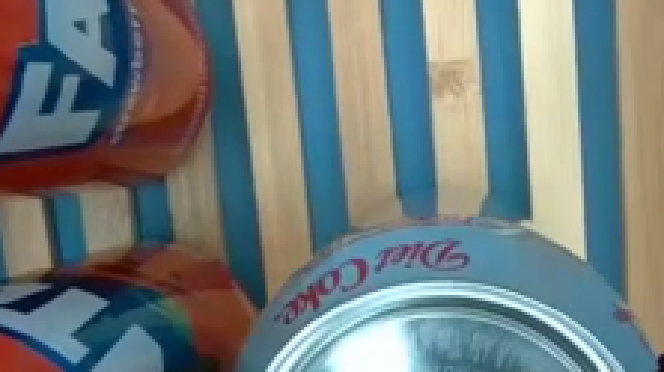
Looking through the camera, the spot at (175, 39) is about 17.0 cm away.
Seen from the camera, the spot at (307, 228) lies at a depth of 20.3 cm.
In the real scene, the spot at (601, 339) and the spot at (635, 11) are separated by 13.1 cm, point to point.
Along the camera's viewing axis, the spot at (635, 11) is 18.9 cm out.
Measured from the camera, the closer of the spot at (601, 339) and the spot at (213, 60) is the spot at (601, 339).
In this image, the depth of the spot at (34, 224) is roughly 21.3 cm.
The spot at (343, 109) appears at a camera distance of 19.9 cm.
